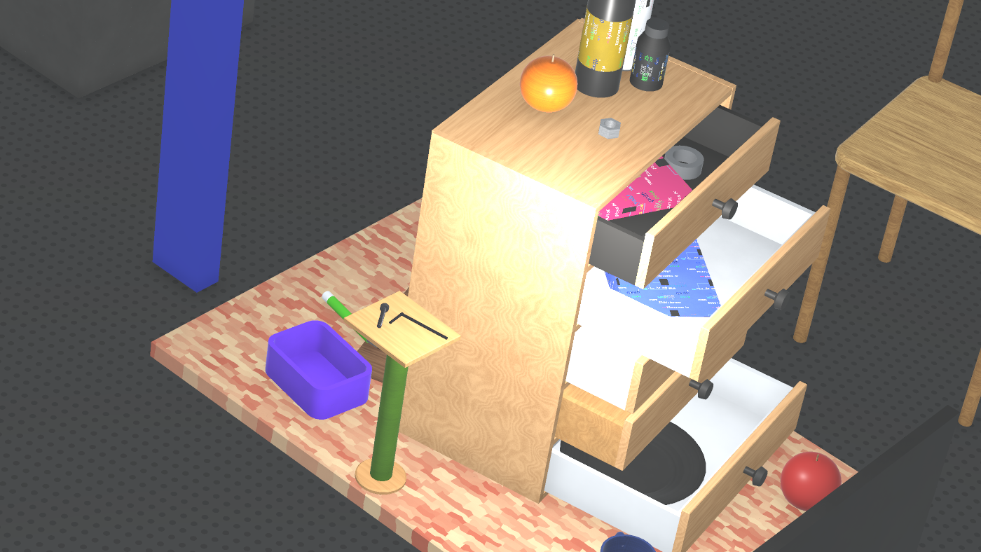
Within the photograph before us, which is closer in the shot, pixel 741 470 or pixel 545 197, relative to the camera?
pixel 545 197

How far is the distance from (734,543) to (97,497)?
1614 millimetres

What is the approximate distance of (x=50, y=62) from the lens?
5.74 meters

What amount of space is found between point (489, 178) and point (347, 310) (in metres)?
0.54

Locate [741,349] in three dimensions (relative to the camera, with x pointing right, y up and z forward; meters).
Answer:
(0.508, -0.148, 5.328)

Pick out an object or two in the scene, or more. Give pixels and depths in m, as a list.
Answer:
- bin (318, 369): 3.645 m
- bolt (383, 310): 3.340 m

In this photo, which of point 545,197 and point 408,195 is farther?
point 408,195

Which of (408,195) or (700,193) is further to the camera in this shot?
(408,195)

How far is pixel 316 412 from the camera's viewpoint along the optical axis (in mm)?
3559

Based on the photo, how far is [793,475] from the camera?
3.51m

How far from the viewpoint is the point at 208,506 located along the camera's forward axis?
15.565 feet

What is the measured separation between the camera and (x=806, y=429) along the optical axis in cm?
515.1

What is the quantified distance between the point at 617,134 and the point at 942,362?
221.8 cm

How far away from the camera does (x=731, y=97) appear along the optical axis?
11.402 ft

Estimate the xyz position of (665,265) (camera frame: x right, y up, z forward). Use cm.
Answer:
(21.7, 1.3, 327.6)

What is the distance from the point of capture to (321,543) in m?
4.71

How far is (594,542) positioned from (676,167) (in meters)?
0.50

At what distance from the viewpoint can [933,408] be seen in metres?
5.26
